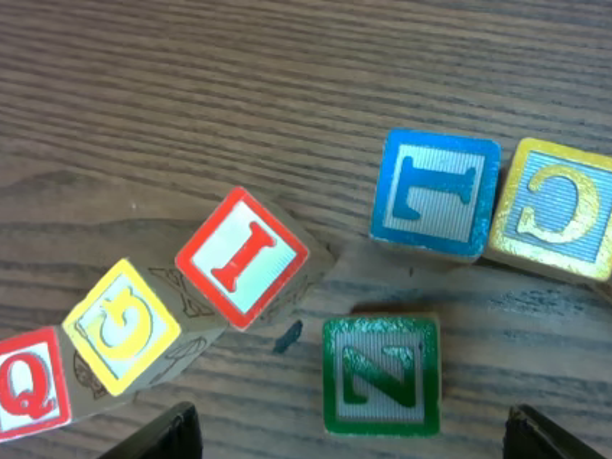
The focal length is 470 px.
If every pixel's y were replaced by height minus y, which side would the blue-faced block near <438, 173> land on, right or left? right
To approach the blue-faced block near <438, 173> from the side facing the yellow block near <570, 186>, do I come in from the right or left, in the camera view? right
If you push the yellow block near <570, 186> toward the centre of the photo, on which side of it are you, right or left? right
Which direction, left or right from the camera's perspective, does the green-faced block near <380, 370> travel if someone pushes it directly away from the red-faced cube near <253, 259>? right
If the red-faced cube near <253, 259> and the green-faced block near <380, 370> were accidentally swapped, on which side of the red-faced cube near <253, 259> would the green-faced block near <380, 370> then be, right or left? left
